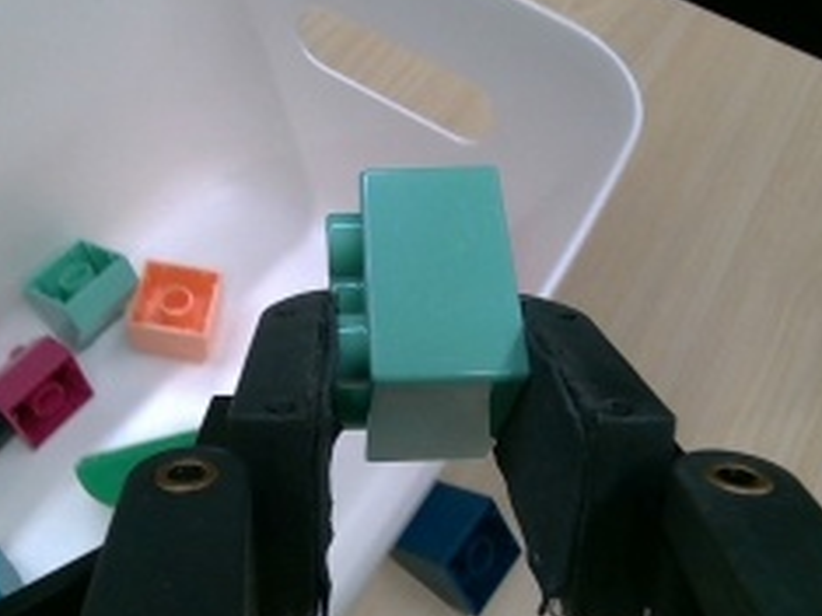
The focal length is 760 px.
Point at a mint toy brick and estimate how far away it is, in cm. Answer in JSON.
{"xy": [82, 288], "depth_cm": 29.3}
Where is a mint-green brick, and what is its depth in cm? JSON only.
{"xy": [431, 344], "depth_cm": 8.3}
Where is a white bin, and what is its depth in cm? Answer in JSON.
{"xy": [92, 96], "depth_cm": 27.7}
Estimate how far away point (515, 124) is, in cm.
25.9
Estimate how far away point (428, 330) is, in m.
0.083
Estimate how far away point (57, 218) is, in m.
0.296
